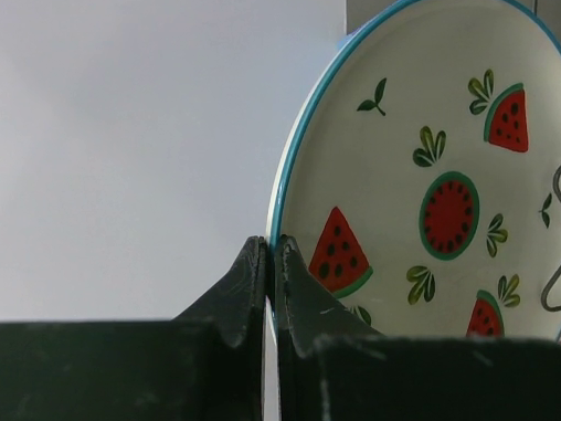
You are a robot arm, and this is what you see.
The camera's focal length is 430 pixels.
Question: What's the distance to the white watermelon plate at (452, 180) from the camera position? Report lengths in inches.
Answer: 7.8in.

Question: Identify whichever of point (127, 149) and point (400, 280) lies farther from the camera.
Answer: Point (127, 149).

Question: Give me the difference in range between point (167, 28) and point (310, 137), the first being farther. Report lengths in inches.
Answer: 14.9in.

